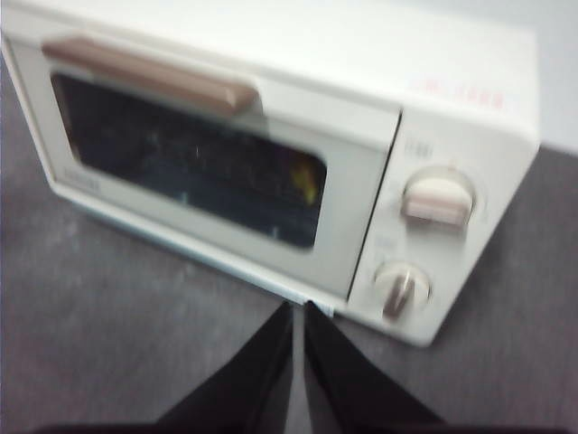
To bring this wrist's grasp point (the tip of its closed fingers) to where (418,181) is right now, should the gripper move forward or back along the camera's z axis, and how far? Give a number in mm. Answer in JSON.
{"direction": "forward", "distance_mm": 96}

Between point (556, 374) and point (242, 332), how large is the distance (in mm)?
250

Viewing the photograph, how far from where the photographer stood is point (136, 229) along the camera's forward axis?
364mm

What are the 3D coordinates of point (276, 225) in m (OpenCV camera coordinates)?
(-0.014, 0.007, 0.293)

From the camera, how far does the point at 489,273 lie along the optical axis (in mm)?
401

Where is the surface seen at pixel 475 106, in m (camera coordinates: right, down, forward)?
(0.086, -0.053, 0.197)

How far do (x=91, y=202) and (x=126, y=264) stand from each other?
0.217 ft

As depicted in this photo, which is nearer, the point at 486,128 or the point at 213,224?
the point at 486,128

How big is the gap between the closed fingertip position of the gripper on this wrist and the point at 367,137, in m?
0.125

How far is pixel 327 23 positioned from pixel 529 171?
1.357ft

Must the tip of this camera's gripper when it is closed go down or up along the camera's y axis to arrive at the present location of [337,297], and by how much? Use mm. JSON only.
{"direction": "down", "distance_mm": 33}

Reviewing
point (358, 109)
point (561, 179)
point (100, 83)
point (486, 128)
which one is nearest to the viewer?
point (486, 128)

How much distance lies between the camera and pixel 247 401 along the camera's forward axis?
2.80 inches

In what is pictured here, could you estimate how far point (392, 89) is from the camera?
204 millimetres

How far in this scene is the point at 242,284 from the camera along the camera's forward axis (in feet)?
1.169

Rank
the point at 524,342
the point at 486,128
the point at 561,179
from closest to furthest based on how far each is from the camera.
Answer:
the point at 486,128
the point at 524,342
the point at 561,179

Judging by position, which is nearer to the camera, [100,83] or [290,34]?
[290,34]

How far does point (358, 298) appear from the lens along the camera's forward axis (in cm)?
29.5

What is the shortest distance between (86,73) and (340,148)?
19.4cm

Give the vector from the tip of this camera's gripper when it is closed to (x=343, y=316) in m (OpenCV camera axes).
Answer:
(0.039, 0.055, 0.219)

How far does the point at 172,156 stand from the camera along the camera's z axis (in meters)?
0.298

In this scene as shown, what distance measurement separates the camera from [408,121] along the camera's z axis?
204 mm

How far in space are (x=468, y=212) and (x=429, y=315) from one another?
0.309 feet

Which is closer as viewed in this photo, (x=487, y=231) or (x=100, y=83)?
(x=487, y=231)

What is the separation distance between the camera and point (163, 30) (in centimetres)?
23.8

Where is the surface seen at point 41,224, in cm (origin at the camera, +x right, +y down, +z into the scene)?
(-24.1, 0.8, 38.6)

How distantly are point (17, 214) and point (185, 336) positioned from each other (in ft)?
0.725
